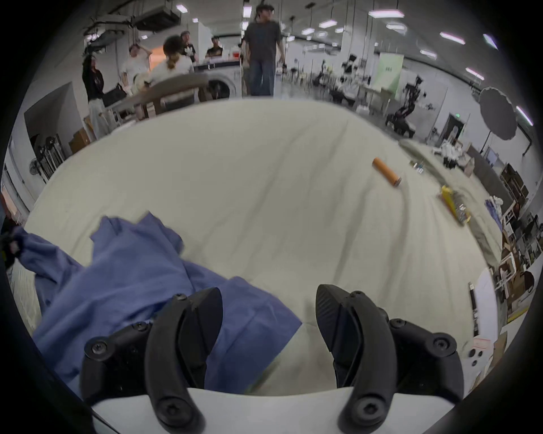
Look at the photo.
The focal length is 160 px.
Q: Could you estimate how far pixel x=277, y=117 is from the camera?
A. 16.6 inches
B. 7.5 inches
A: A
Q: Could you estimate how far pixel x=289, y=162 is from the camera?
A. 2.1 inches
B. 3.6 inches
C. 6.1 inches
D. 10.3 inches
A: D
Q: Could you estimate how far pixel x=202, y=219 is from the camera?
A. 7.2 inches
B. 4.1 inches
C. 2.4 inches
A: A
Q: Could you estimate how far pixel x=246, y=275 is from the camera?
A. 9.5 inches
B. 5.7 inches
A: B
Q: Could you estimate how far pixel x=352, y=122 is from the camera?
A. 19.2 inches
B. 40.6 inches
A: A
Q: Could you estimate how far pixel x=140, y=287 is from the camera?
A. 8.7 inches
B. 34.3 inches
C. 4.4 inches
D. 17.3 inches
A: C
